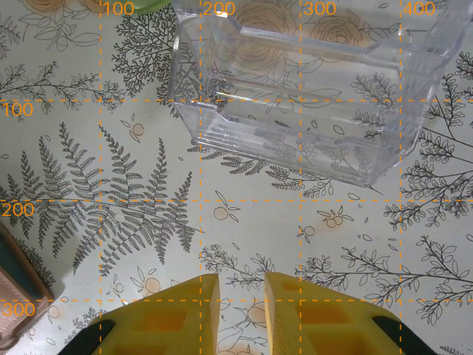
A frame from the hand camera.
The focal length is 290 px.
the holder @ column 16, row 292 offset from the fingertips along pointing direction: 7.1 cm.
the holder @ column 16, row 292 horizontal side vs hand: Left.
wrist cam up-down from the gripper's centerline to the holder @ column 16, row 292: Down: 7.8 cm.
